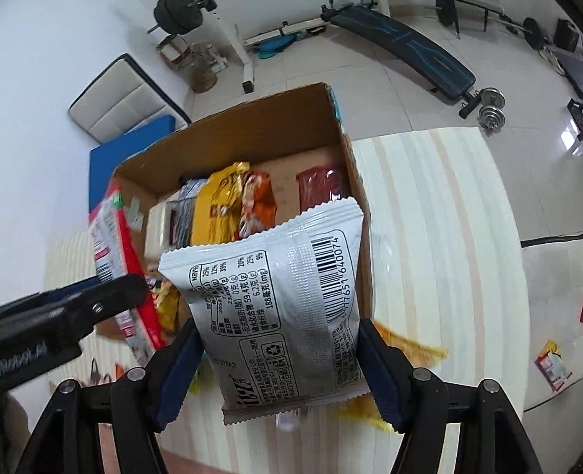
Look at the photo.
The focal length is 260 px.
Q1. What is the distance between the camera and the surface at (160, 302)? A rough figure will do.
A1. 0.29 m

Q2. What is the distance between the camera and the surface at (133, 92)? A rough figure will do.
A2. 0.69 m

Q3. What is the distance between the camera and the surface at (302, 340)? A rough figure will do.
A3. 0.10 m

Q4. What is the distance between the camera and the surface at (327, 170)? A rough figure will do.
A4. 0.30 m

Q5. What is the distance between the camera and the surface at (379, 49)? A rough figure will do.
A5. 1.20 m

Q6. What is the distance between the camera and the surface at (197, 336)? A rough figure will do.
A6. 0.10 m

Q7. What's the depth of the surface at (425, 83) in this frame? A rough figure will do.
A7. 1.05 m

